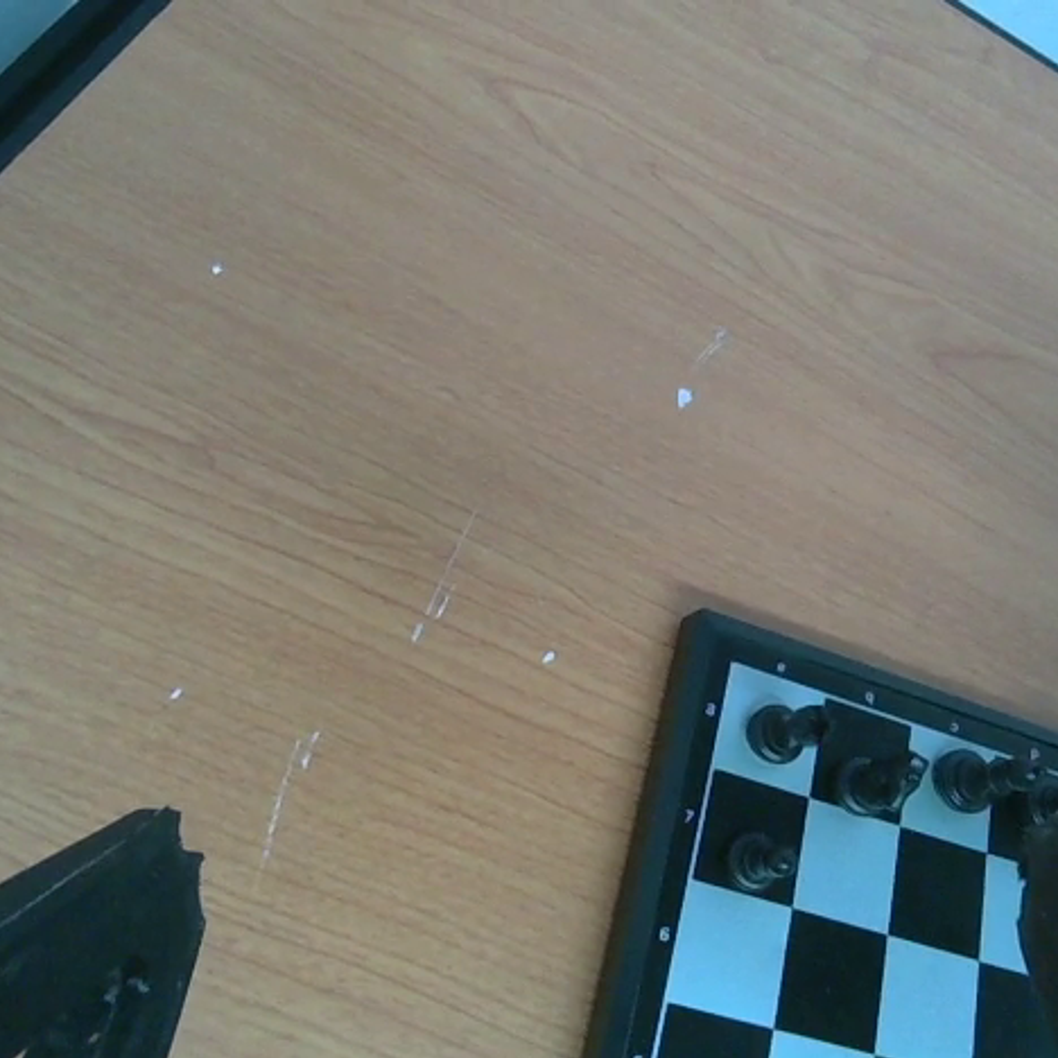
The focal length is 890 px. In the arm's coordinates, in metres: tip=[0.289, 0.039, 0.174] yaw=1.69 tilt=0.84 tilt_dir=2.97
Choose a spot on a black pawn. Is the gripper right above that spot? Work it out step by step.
Black pawn: at (758, 864)
Going straight down, the gripper lands at: (430, 877)
Gap right in the picture ≈ 0.088 m
Gap up in the picture ≈ 0.004 m
Picture right, in the arm's axes = (cos(yaw), sin(yaw)) = (cos(1.69), sin(1.69)) = (-0.119, 0.993)
Picture up, in the arm's axes = (-sin(yaw), cos(yaw)) = (-0.993, -0.119)
Move = gap right * picture right + gap up * picture up = 0.088 * (-0.119, 0.993) + 0.004 * (-0.993, -0.119) = (-0.014, 0.087) m
Target = tip + move = (0.289, 0.039) + (-0.014, 0.087) = (0.275, 0.126) m
Length of the move = sqrt((-0.014)^2 + 0.087^2) = 0.088 m
Lined up (within 0.02 m)? 0.088 >= 0.02, so no
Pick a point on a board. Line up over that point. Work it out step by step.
Board: at (869, 970)
Going straight down, the gripper lands at: (430, 877)
Gap right in the picture ≈ 0.124 m
Gap up in the picture ≈ -0.025 m
Picture right, in the arm's axes = (cos(yaw), sin(yaw)) = (cos(1.69), sin(1.69)) = (-0.119, 0.993)
Picture up, in the arm's axes = (-sin(yaw), cos(yaw)) = (-0.993, -0.119)
Move = gap right * picture right + gap up * picture up = 0.124 * (-0.119, 0.993) + (-0.025) * (-0.993, -0.119) = (0.010, 0.126) m
Target = tip + move = (0.289, 0.039) + (0.010, 0.126) = (0.299, 0.165) m
Length of the move = sqrt(0.010^2 + 0.126^2) = 0.126 m
Lined up already (within 0.02 m)? 0.126 >= 0.02, so no
